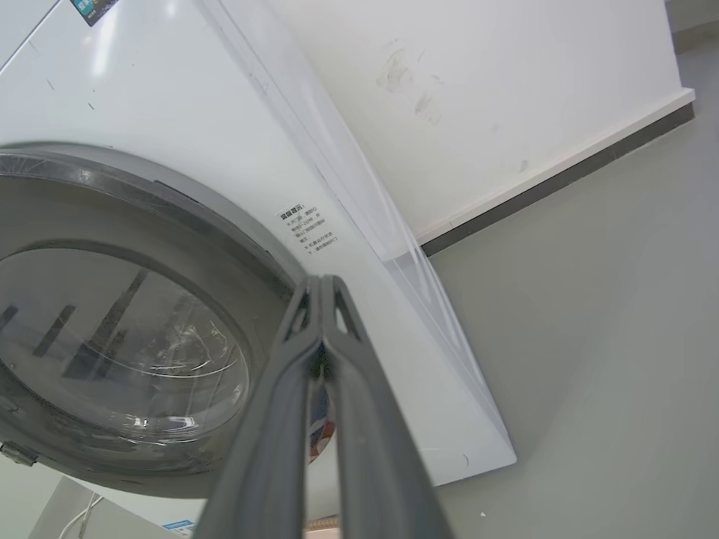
<question>Tell me how far into the scene the washer at (177, 90) sits, measured from the camera. Use cm. Round it. Reply in plain English.</question>
<answer>The camera is 25 centimetres from the washer at (177, 90).</answer>
<question>Give the 3D distance separating the surface at (662, 41) and the washer at (177, 90). Use cm. Round it. Reply in plain English.</question>
<answer>I get 106 centimetres.</answer>
<question>How much distance separates the camera from the surface at (666, 375), in cm? Round it. Reply in plain English.</question>
<answer>56 centimetres, roughly.</answer>
<question>the camera and the surface at (662, 41) more than 58 centimetres apart? (yes/no)</question>
<answer>Yes.</answer>
<question>Where along the depth axis is the surface at (153, 299), counting from the camera, in cm? Round it. Reply in plain English.</question>
<answer>The surface at (153, 299) sits about 37 centimetres away.</answer>
